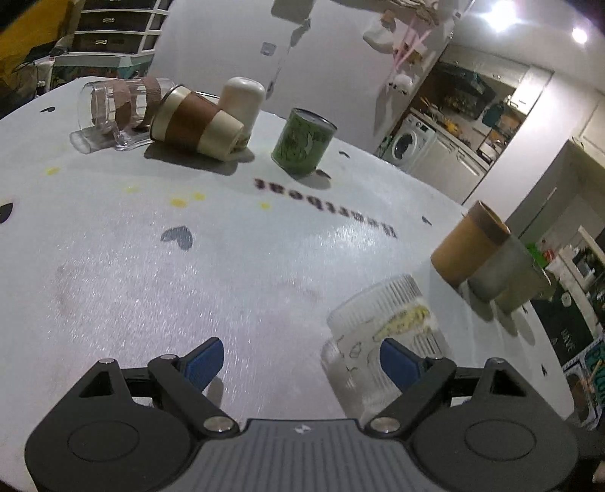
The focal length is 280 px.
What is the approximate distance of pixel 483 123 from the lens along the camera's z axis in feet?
6.933

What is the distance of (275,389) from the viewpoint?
168mm

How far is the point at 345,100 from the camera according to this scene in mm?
1020

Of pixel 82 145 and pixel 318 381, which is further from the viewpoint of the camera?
pixel 82 145

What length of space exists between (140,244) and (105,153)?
6.33 inches

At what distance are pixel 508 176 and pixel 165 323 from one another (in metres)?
2.089

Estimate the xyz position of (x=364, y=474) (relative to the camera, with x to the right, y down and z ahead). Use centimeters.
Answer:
(1.2, 3.9, 4.4)

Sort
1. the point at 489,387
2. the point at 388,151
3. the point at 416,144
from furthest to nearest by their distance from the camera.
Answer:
the point at 388,151 → the point at 416,144 → the point at 489,387

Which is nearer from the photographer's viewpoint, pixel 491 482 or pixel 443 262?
pixel 491 482

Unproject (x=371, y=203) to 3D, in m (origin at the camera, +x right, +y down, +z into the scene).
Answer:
(0.112, -0.116, 0.429)

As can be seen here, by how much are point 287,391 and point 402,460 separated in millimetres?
132

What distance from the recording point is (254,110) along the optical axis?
323 millimetres

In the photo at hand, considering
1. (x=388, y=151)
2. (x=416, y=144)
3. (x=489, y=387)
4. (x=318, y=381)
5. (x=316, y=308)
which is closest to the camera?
(x=489, y=387)

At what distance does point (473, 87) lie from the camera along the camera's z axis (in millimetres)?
1965

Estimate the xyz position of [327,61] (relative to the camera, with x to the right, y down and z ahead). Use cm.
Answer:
(10.5, -85.6, 88.7)

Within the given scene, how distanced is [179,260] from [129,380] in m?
0.133

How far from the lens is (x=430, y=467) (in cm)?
4.3

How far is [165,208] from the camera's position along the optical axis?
23.1cm

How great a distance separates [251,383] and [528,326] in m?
0.564

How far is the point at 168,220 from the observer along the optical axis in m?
0.223

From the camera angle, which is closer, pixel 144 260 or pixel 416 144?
pixel 144 260

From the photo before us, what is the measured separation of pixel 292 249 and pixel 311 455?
225mm

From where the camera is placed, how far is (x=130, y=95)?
237mm
